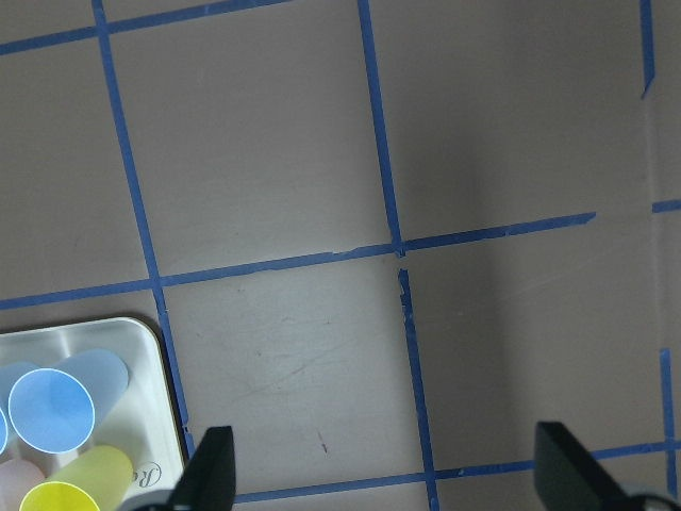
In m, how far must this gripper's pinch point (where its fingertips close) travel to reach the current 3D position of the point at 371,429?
0.360

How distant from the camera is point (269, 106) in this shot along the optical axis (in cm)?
45.7

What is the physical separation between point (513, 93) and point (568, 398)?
0.983 ft

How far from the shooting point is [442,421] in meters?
0.497

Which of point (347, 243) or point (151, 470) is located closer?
point (347, 243)

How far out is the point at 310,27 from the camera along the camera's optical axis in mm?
445

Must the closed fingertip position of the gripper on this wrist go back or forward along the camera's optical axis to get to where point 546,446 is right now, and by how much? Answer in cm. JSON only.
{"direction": "back", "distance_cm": 2.3}

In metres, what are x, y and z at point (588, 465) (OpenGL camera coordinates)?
(0.059, -0.050, -0.119)

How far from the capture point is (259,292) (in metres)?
0.484

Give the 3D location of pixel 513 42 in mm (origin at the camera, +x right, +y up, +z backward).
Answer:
(152, 192, -440)

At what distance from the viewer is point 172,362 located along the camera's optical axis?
49.9 cm

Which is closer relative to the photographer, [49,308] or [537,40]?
[537,40]

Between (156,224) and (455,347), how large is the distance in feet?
1.033

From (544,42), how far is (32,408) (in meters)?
0.566

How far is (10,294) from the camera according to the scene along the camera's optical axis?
0.495 meters

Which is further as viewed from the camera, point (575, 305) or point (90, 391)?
point (575, 305)

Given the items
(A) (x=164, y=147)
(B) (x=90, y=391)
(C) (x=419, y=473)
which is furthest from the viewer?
(C) (x=419, y=473)

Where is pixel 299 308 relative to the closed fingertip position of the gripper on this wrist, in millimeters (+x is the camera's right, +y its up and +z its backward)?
(-56, 8, -324)

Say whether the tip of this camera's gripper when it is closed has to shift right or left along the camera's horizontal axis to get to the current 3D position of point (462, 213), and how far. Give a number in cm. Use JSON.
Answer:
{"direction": "right", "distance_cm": 10.0}

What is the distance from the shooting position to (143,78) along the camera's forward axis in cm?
45.7

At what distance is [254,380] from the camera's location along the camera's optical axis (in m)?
0.498

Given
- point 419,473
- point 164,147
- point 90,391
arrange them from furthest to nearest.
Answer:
point 419,473, point 164,147, point 90,391

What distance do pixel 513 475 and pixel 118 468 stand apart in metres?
0.397

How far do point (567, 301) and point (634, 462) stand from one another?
18.4cm

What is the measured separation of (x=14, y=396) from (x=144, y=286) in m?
0.142

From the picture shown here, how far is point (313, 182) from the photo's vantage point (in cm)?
46.6

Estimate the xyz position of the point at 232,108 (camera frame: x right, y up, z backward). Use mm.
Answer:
(-103, 139, -458)
